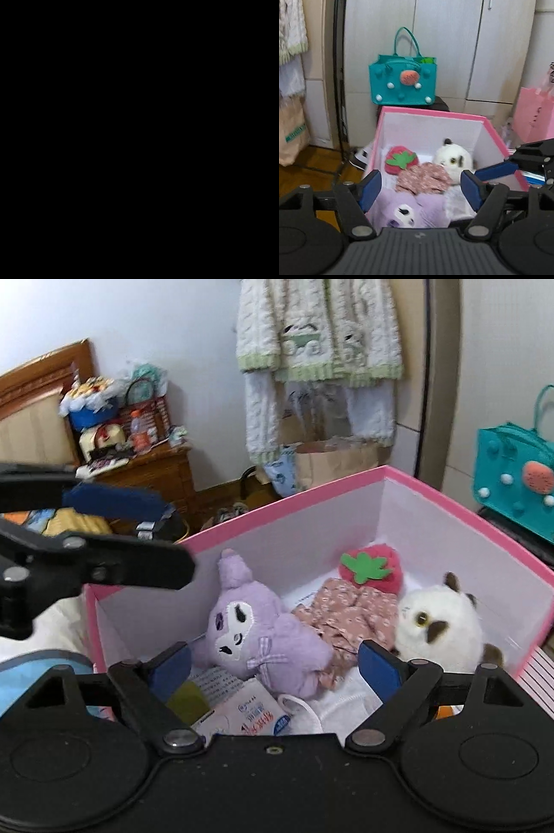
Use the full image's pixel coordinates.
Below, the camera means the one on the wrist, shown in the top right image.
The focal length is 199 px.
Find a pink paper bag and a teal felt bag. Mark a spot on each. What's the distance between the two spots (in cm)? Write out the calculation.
Pink paper bag: at (536, 119), depth ≈ 85.0 cm
Teal felt bag: at (403, 81), depth ≈ 83.7 cm
Gap across the image ≈ 65.9 cm
Depth gap = 85.0 − 83.7 = 1.3 cm
Straight-line distance = √(gap across the image² + depth gap²) = √(65.9² + 1.3²) = 65.9 cm
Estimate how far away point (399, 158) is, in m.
0.357
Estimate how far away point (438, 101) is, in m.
1.024
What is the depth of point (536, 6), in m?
0.909
